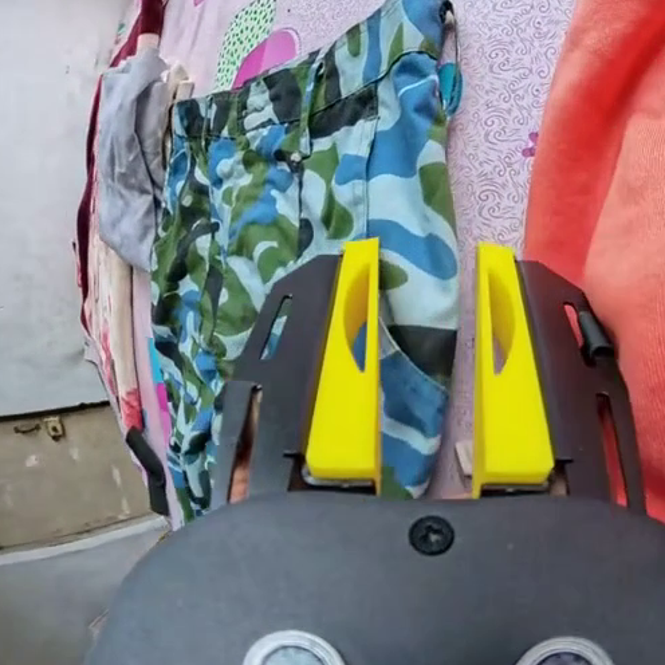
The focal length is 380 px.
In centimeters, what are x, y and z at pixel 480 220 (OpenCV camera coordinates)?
(9.5, -7.1, 22.4)

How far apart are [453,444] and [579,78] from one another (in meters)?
0.244

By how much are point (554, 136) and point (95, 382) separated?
286.9 cm

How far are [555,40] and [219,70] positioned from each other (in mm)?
538

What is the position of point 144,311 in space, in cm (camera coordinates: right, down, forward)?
(-49.3, -3.4, 95.5)

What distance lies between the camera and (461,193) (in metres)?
0.231

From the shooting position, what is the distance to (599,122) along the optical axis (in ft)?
0.451

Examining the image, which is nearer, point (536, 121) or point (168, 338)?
point (536, 121)

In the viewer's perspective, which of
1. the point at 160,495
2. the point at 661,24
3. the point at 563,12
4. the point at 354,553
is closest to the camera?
the point at 354,553

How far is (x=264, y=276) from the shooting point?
0.385 meters

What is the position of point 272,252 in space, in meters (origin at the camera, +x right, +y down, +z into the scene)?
(-0.061, -0.077, 0.376)

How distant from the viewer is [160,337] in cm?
73.7

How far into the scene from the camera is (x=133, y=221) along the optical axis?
27.61 inches

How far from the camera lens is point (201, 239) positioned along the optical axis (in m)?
0.537

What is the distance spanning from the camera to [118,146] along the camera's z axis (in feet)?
2.009

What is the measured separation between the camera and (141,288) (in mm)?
959

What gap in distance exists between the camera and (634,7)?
93 mm

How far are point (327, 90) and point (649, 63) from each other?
0.851 feet

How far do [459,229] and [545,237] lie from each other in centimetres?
6.9

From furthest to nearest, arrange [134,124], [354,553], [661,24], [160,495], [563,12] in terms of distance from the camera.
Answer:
[160,495], [134,124], [563,12], [661,24], [354,553]

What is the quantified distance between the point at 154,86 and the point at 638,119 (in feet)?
2.348

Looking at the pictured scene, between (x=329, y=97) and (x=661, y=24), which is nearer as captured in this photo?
(x=661, y=24)

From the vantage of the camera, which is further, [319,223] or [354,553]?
[319,223]
